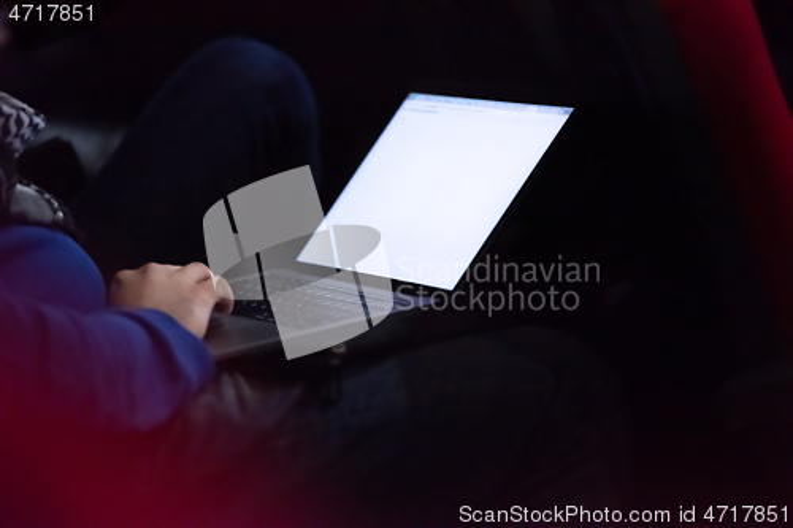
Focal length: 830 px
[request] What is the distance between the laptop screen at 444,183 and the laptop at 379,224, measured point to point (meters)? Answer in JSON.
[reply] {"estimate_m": 0.077}
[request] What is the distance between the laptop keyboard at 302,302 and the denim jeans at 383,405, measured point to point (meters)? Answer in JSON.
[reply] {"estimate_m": 0.131}
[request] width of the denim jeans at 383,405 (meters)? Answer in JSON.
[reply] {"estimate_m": 0.338}
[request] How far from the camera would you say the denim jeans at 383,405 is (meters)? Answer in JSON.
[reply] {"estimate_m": 0.693}
